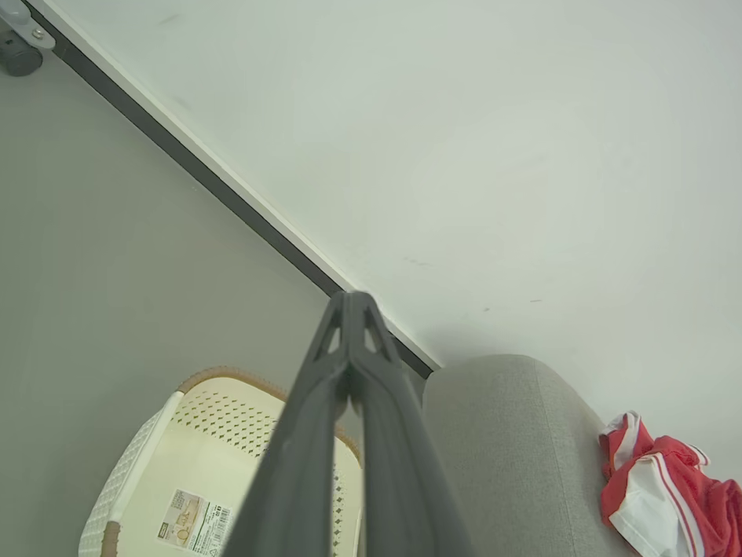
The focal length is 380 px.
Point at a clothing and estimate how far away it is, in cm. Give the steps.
Position in the image: (667, 487)
Edge pixels: (605, 484), (737, 484)
Apparent size = 737 - 605 = 132 px
Actual size ≈ 16.7 cm
Distance = focal length · actual size / apparent size = 380 · 16.7 / 132 = 48.1 cm
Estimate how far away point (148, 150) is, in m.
0.645
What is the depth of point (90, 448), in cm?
41.5
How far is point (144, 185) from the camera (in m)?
0.613
